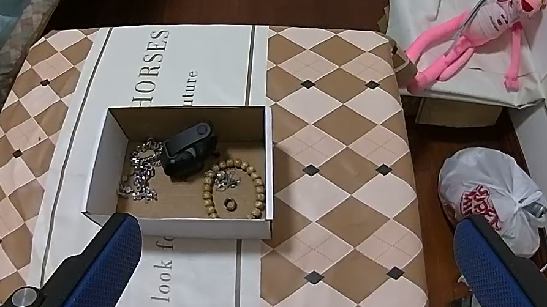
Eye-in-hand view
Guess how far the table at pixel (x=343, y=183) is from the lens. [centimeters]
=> 41.0
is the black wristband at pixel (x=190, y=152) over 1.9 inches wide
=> yes
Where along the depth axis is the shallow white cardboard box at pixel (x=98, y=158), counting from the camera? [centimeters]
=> 33.8
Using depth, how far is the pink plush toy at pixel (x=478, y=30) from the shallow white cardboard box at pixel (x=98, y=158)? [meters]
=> 0.842
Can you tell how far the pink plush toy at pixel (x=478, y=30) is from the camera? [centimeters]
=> 83.1
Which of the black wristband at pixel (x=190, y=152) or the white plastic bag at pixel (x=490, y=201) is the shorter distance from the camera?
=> black wristband
